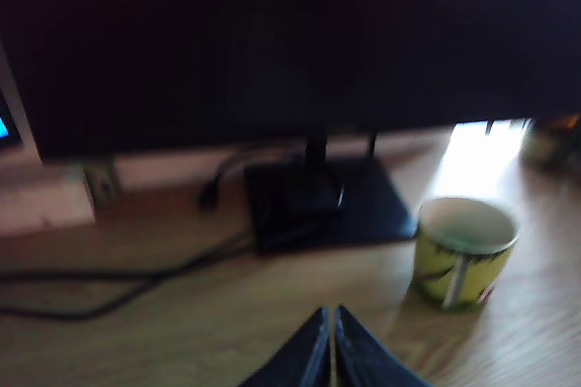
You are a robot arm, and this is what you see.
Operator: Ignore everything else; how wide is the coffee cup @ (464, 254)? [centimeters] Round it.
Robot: 7 centimeters
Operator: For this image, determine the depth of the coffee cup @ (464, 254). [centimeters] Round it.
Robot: Close to 36 centimeters.
